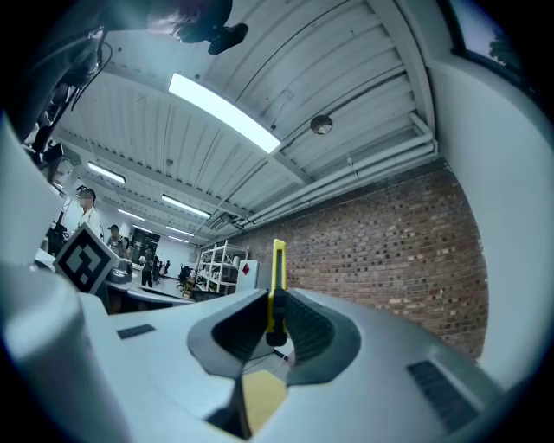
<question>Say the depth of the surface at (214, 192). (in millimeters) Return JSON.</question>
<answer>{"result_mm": 2620}</answer>
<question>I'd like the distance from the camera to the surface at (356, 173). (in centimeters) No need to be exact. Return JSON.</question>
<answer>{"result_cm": 137}</answer>
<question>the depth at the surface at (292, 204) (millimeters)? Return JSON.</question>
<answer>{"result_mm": 2111}</answer>
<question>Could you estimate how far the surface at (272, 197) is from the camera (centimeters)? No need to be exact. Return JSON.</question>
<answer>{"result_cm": 267}</answer>
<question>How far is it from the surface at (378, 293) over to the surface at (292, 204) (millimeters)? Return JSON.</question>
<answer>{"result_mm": 1681}</answer>
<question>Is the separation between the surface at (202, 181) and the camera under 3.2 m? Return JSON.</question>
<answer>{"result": true}</answer>
